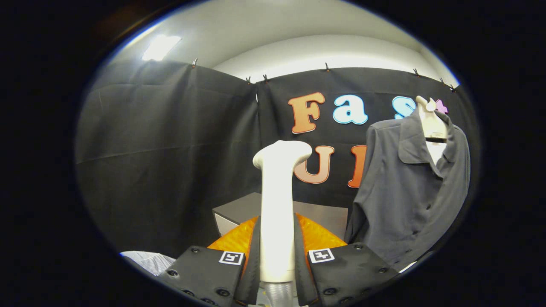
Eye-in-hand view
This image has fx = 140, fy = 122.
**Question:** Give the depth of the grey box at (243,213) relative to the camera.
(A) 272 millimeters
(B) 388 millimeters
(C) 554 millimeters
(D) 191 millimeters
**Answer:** (C) 554 millimeters

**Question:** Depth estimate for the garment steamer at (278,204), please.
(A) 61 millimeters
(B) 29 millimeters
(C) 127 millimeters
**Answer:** (C) 127 millimeters

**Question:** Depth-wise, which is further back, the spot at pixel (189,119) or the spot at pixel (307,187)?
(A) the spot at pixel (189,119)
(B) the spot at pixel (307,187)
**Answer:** (B) the spot at pixel (307,187)

